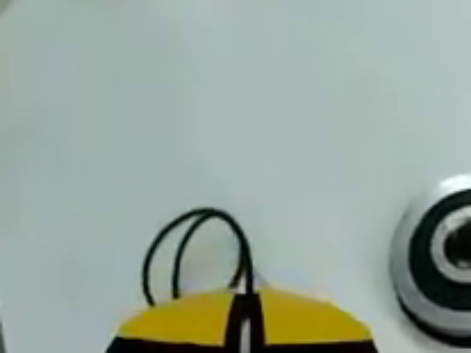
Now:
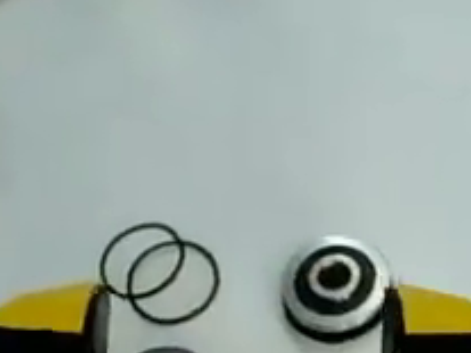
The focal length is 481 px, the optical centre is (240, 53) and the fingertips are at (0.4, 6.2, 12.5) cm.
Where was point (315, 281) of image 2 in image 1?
[441, 256]
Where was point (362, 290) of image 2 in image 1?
out of view
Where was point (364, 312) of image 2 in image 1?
out of view
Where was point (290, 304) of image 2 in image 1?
[408, 298]
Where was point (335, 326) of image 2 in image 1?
out of view
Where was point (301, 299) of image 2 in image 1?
[424, 290]
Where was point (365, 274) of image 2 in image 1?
out of view
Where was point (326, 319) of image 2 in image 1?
[469, 317]
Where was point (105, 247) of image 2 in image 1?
[148, 251]
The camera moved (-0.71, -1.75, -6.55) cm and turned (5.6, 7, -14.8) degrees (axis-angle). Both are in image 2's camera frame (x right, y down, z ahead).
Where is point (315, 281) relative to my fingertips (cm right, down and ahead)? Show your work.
In image 1: (441, 256)
Lens distortion: large, but it mostly cancels out here
Corrected for the turn = (441, 256) rotated by (-5.6, -7, 14.8) degrees = (320, 344)
Shift in y = 344 − 281 = 63 px
Pixels from centre = 344 − 53 = 291 px
Depth = (focal length × move down − pixels from centre × move ahead) / shift = (481 × (-1.75) − 291 × (-6.55)) / 63 = (-841.75 − (-1906.05)) / 63 = 1064.3 / 63 = 16.9 cm
Right of the camera ≈ 2.9 cm
Down from the camera ≈ 8.7 cm
From the fingertips = (right, down, depth) − fingertips = (2.9, 8.7, 16.9) − (0.4, 6.2, 12.5) = (2.5, 2.5, 4.4) cm
Would the fingertips close on that exact spot? no
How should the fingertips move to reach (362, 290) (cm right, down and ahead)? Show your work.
In image 1: out of view, so can't triangulate
Depth by eye ≈ 15.7 cm
Right of the camera ≈ 4.5 cm
Down from the camera ≈ 8.6 cm
From the fingertips = (right, down, depth) − fingertips = (4.5, 8.6, 15.7) − (0.4, 6.2, 12.5) = (4.1, 2.4, 3.2) cm
Would the fingertips close on that exact spot? no
